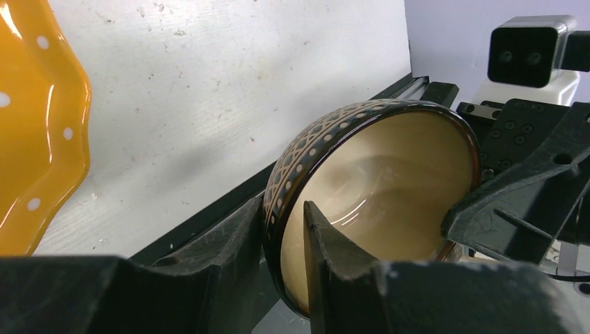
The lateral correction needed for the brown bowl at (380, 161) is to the right.
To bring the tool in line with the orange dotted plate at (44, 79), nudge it left.
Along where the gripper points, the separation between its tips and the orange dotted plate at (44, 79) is 5.6 centimeters.
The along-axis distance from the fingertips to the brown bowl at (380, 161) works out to 3.2 centimeters.
